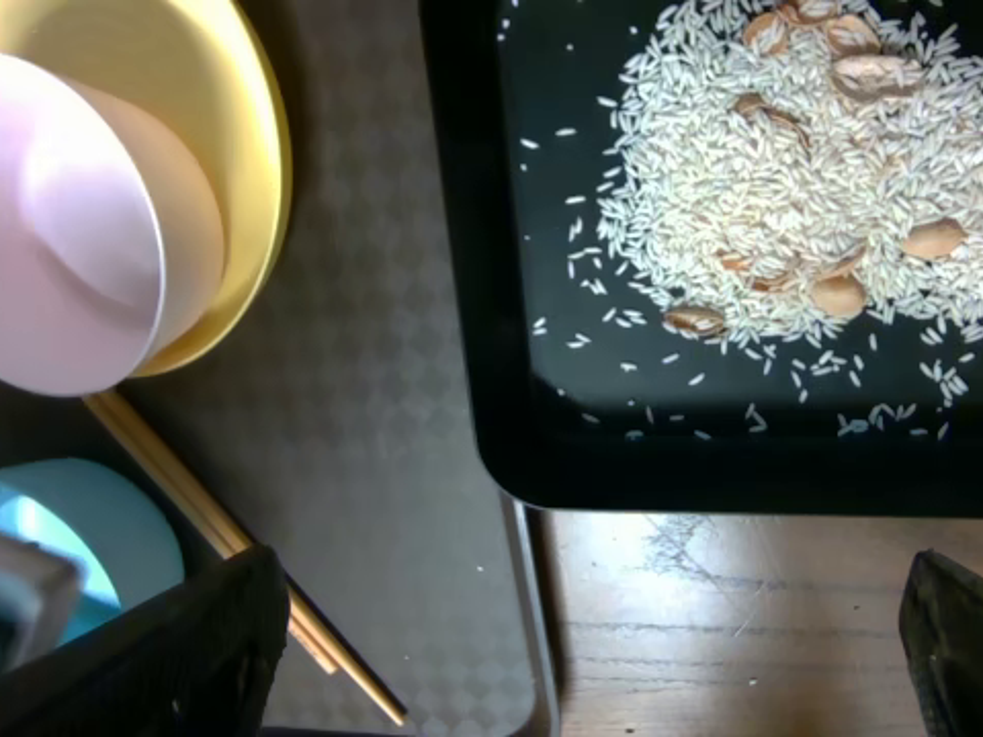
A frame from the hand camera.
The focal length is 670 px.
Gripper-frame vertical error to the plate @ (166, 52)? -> up 76 millimeters
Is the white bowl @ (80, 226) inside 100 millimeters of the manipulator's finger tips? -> no
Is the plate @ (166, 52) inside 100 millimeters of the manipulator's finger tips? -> no
